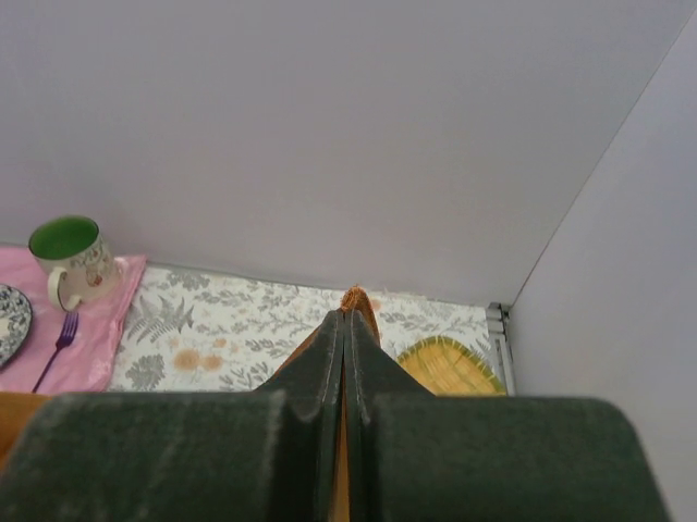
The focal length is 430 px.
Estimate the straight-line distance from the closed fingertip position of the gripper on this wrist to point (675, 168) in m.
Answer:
0.458

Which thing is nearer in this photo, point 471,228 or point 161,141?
point 161,141

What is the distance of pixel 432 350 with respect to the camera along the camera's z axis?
0.703 meters

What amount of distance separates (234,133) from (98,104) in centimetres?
19.5

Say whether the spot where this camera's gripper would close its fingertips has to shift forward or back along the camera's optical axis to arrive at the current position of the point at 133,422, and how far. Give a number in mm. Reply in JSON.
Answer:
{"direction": "back", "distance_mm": 116}

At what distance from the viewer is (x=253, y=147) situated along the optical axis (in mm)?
626

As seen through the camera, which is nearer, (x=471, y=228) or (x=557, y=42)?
(x=557, y=42)

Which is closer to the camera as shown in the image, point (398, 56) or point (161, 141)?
point (398, 56)

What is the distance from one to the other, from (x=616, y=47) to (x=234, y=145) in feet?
1.638

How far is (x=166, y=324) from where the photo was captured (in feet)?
2.353

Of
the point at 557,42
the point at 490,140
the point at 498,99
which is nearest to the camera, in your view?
the point at 557,42

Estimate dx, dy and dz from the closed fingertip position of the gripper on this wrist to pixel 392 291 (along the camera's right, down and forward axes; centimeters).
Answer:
(8.4, 3.1, 66.5)

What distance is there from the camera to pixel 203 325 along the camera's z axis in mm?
722

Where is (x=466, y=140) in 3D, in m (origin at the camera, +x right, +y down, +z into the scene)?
(0.161, -0.171, 0.584)

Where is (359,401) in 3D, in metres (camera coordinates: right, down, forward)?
(0.002, 0.023, 0.073)

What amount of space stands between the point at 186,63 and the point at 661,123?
56.8 centimetres

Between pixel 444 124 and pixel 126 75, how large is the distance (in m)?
0.431

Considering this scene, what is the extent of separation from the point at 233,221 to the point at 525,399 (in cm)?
73.2

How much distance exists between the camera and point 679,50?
0.458 meters

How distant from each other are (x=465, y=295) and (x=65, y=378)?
676 mm

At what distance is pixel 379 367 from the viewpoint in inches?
3.71

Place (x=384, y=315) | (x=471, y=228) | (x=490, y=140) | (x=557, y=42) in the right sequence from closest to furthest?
(x=557, y=42), (x=490, y=140), (x=471, y=228), (x=384, y=315)

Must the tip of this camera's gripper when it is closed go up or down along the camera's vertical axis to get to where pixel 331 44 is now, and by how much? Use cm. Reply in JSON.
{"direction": "up", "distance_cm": 28.7}

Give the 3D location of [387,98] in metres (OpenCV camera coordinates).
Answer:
(0.050, -0.218, 0.554)

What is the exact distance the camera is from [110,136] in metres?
0.636

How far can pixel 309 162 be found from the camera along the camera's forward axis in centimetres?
63.4

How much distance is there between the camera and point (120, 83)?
0.575 meters
